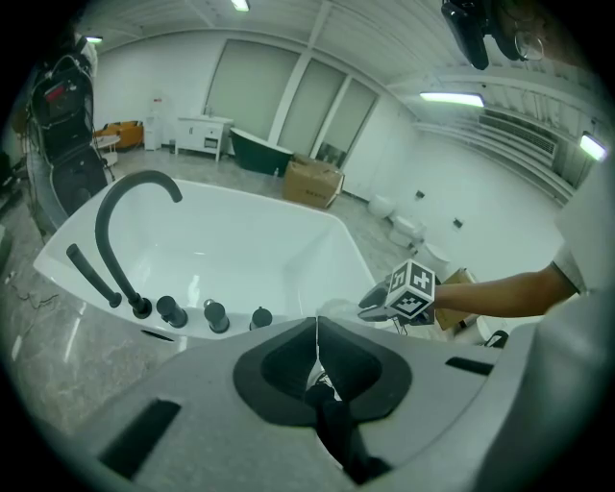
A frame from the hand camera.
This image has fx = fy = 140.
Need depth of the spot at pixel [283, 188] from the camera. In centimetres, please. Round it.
About 215 cm.
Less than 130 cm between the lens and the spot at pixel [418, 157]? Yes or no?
No.
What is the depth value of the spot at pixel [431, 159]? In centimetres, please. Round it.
About 249 cm.
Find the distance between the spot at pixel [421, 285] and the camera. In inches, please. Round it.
About 8 in.
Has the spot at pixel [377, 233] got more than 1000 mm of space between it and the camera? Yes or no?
Yes.
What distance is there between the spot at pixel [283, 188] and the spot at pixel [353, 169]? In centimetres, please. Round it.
About 220 cm.
